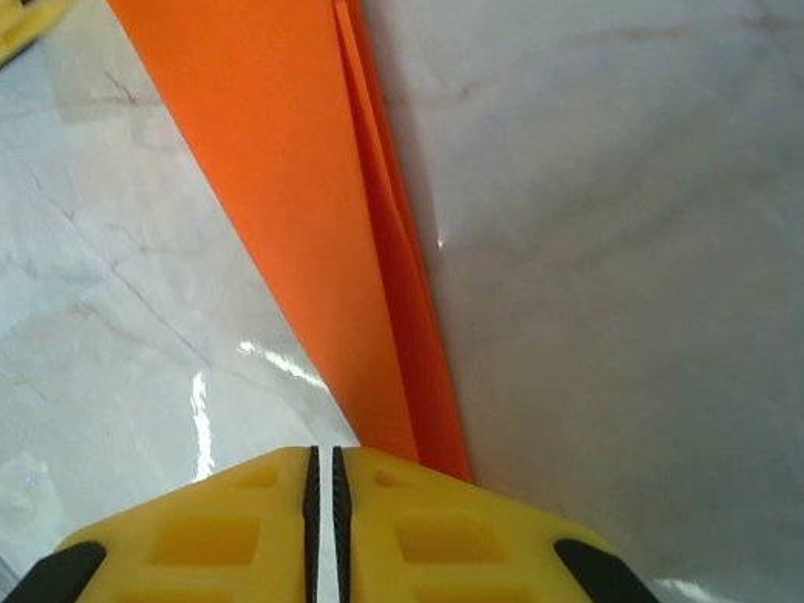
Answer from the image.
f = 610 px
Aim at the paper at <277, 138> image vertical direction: up
